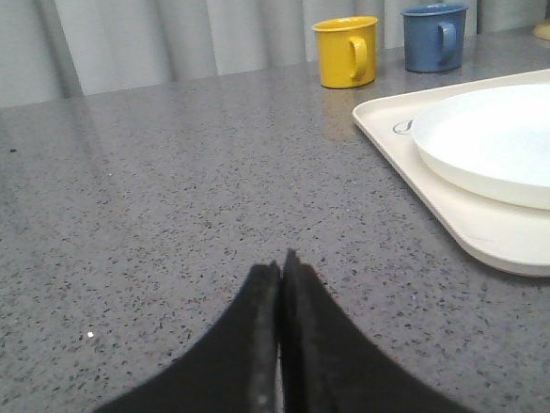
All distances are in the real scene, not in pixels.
Distance (the spot at 99,222, the spot at 375,321): 20.6 centimetres
the spot at 474,94 depth beyond the spot at 207,369: 31.4 centimetres
the spot at 375,321 depth estimate: 20.4 centimetres
